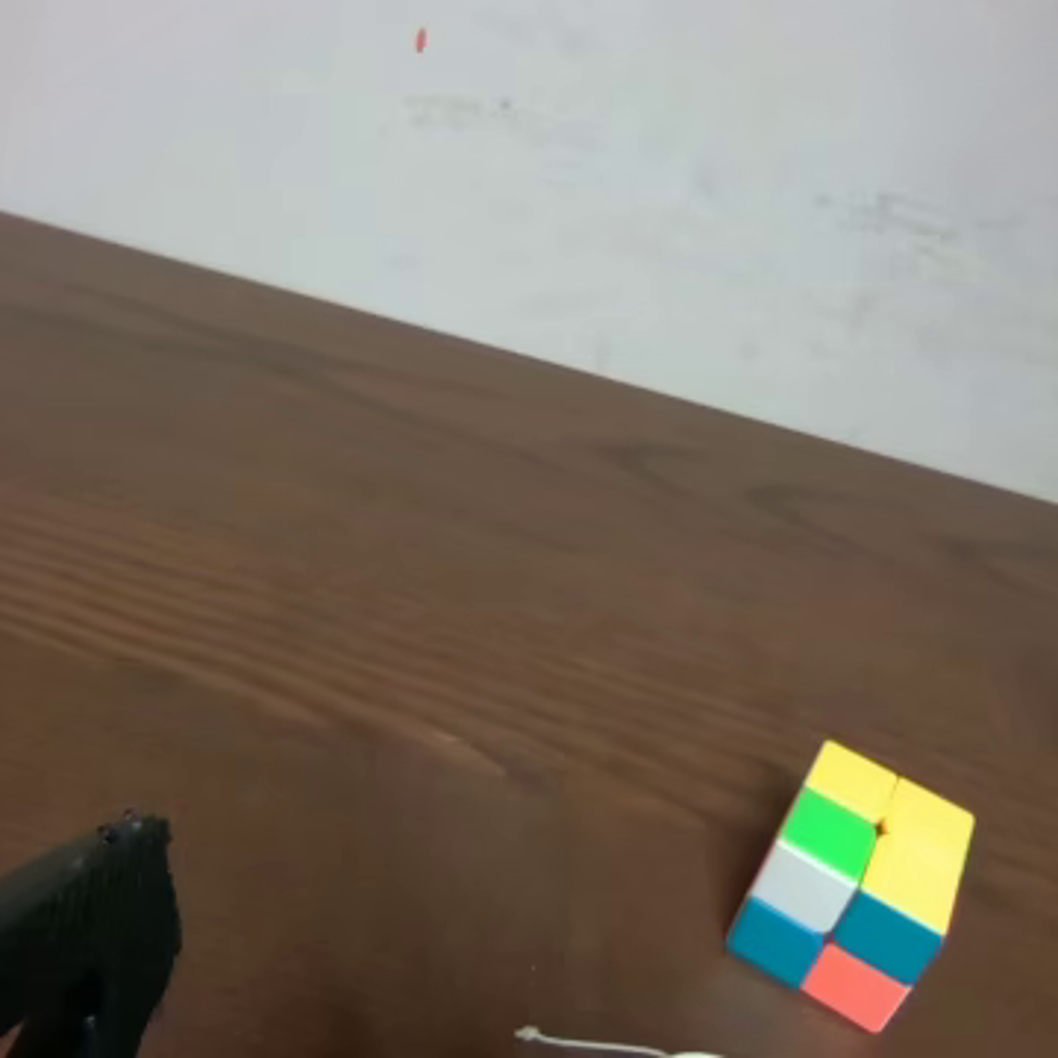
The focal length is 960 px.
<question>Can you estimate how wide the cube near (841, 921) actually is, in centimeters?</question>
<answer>I'd put it at 4.9 centimeters.</answer>
